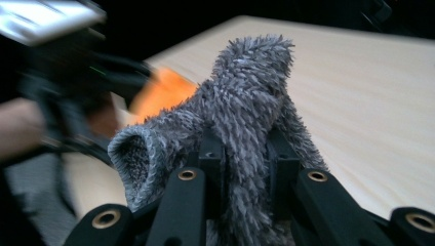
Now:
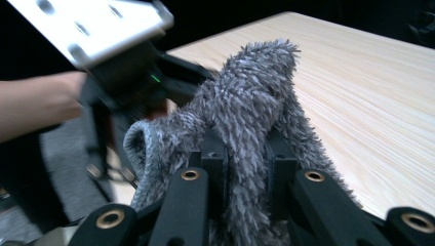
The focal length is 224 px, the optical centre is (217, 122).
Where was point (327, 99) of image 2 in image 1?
hidden
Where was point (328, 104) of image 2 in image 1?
hidden
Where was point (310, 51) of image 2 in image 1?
hidden
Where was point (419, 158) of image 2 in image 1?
[343, 125]
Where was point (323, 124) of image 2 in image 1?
hidden
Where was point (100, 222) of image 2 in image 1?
on the gripper
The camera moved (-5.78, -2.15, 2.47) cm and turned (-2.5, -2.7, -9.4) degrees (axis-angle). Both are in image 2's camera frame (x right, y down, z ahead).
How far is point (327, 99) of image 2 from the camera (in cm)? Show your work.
Match in image 1: hidden, so can't triangulate
Estimated depth ~ 34.7 cm
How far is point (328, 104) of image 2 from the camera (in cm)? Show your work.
Match in image 1: hidden, so can't triangulate
Estimated depth ~ 34.0 cm
